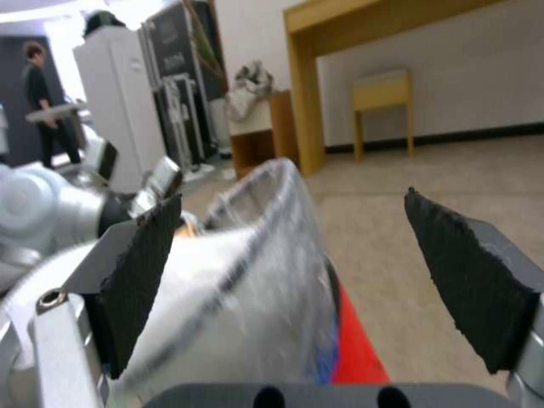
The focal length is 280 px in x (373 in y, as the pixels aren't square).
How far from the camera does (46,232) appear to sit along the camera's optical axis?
13.85 inches

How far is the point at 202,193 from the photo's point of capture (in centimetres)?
213.0

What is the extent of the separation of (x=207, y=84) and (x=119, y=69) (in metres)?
1.20

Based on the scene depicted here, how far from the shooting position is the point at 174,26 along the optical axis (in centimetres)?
326.5

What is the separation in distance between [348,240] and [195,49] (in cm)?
285.2

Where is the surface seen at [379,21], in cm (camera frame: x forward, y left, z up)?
(176.9, -69.0, 88.3)

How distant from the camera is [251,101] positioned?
186.0 cm

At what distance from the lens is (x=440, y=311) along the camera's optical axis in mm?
692

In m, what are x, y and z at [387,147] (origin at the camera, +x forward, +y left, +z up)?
(1.983, -0.828, 0.309)

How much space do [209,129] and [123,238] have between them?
3.43 m

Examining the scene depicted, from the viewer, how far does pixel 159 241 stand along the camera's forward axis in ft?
0.34

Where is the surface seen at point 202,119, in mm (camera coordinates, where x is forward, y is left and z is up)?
(3306, 838, 768)

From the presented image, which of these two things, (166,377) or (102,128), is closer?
(166,377)

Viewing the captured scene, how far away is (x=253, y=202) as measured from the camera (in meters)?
0.37

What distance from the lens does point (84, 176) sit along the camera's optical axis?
0.39 m

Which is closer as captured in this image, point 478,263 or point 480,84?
point 478,263

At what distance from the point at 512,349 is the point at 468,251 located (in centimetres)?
2.2

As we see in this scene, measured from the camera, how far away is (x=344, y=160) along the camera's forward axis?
6.572 ft

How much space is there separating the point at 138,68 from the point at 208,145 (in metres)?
1.14

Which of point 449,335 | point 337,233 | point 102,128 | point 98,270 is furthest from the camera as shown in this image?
point 102,128

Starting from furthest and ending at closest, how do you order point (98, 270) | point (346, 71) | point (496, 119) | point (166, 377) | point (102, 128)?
point (102, 128) > point (346, 71) > point (496, 119) > point (166, 377) > point (98, 270)

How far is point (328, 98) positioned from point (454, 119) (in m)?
0.85

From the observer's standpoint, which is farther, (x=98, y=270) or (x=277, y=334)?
(x=277, y=334)
